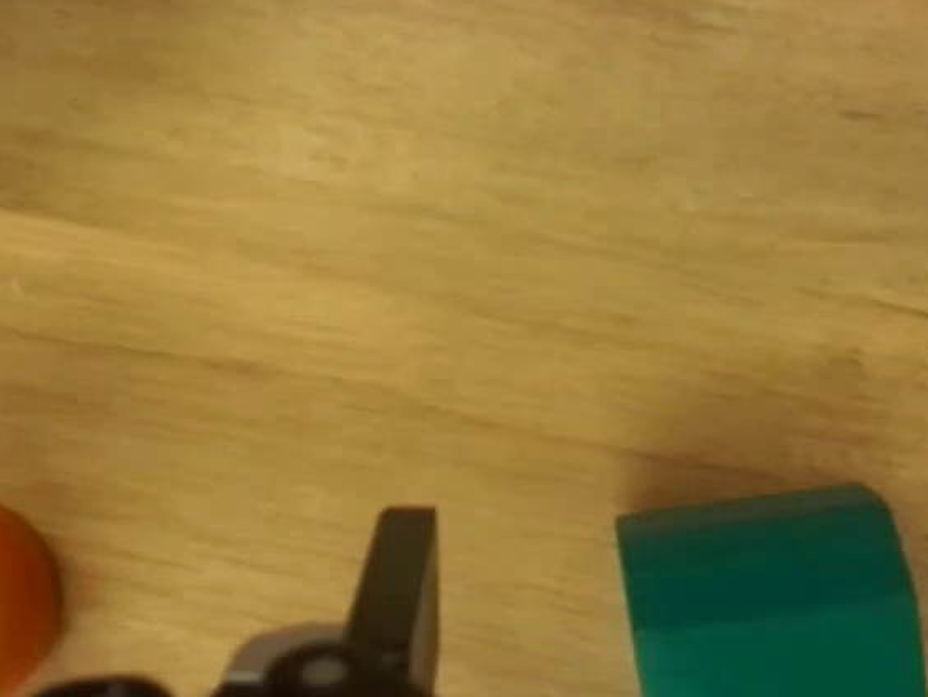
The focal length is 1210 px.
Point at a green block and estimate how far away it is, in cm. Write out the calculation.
Pixel: (766, 576)
Edge pixels: (636, 652), (916, 615)
Apparent span = sqrt((916 - 636)^2 + (652 - 615)^2) = 282 px
Actual span ≈ 3.7 cm
Depth = focal length * actual span / apparent span = 1210 * 3.7 / 282 = 15.9 cm
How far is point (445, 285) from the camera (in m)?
0.193
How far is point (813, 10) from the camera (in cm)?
18.7
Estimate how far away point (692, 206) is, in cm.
19.1
